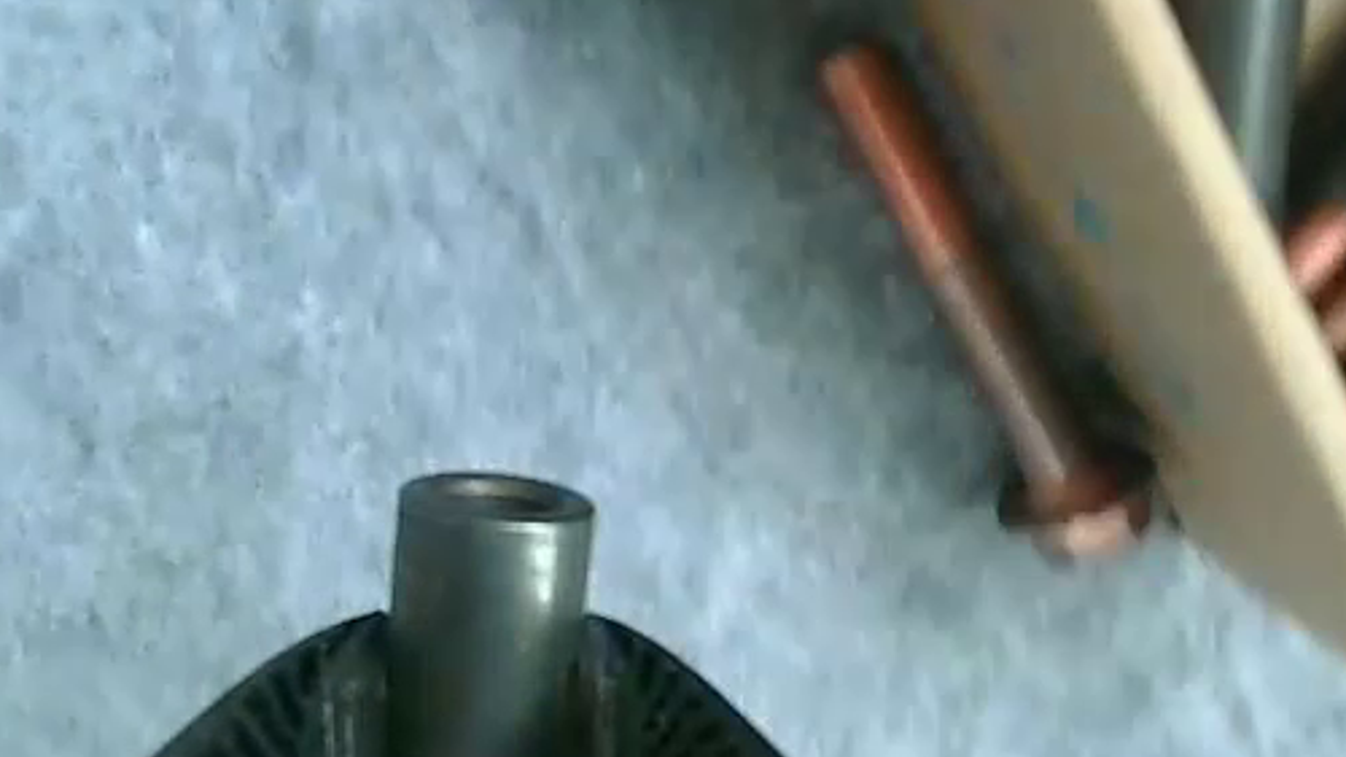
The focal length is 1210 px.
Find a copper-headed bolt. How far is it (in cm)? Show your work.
Location: (1080, 497)
Opposite edges: (831, 106), (1112, 550)
Size in the image = sqrt((1112 - 831)^2 + (550 - 106)^2) = 525 px
Physical size ≈ 6.6 cm
Depth = focal length * physical size / size in the image = 1210 * 6.6 / 525 = 15.2 cm
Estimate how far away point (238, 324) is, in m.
0.158
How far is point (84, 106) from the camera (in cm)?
15.0
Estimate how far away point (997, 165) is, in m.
0.152
